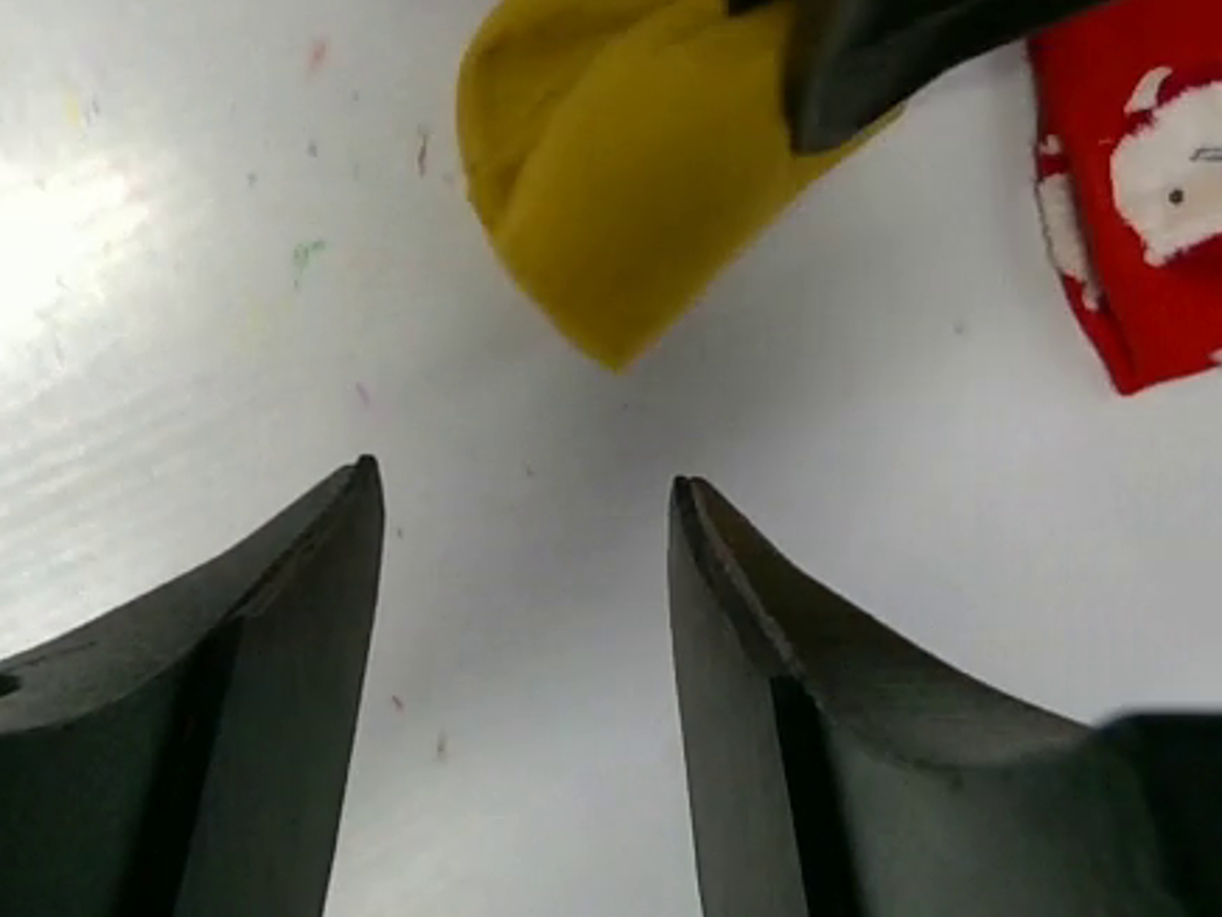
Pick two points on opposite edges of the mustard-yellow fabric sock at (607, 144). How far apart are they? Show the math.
True span ≈ 6.2 cm
Edges: (496, 247), (752, 12)
Apparent span = √((752 - 496)² + (247 - 12)²) = 348 px
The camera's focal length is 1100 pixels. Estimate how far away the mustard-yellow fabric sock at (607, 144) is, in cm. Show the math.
Distance from the camera = focal length × true span / apparent span = 1100 × 6.2 / 348 = 19.6 cm
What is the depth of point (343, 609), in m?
0.123
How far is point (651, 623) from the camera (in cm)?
24.0
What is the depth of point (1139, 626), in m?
0.264
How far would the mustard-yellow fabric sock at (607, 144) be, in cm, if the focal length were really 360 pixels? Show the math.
Distance from the camera = focal length × true span / apparent span = 360 × 6.2 / 348 = 6.4 cm
